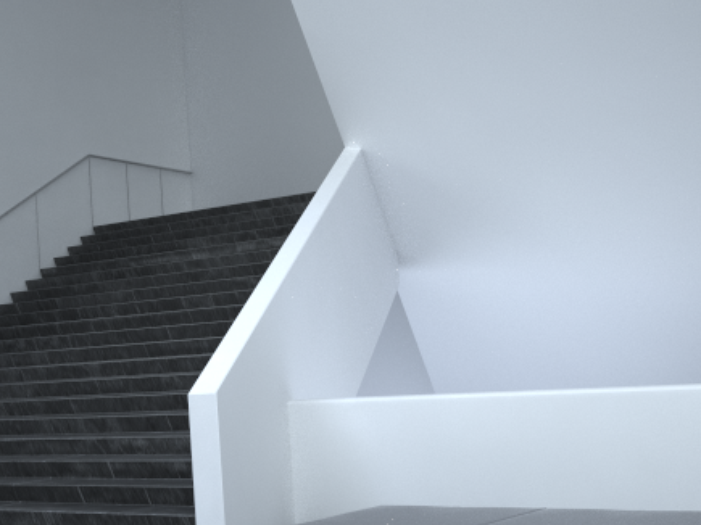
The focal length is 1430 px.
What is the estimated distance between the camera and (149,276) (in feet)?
58.5

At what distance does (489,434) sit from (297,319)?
8.07 ft

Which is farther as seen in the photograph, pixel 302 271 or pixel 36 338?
pixel 36 338

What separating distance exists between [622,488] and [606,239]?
5.17 metres

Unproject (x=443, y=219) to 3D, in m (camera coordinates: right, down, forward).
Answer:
(1.07, -0.49, 16.44)

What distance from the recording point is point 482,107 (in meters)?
14.3

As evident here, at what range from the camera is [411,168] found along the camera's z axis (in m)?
15.9

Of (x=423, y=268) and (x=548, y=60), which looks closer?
(x=548, y=60)

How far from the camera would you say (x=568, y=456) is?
10.6 metres

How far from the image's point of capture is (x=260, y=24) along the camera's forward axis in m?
23.9

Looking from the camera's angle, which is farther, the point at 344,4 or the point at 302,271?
the point at 344,4

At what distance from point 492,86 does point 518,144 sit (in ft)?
2.77

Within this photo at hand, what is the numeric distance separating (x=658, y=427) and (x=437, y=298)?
26.4 ft

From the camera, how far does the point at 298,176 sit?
23348 mm

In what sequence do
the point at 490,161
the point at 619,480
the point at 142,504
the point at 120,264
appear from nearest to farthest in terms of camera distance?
1. the point at 619,480
2. the point at 142,504
3. the point at 490,161
4. the point at 120,264

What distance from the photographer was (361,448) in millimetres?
11739

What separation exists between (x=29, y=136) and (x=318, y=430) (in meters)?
9.83

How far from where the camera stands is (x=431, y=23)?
1356 centimetres

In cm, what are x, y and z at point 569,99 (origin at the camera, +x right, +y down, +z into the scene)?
(206, -154, 1347)

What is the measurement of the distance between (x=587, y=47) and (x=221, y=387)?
15.5ft

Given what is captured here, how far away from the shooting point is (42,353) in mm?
16340

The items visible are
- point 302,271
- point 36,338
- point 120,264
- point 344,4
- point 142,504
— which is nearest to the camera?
point 142,504

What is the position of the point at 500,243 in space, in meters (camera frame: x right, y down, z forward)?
(1.69, -0.21, 16.26)
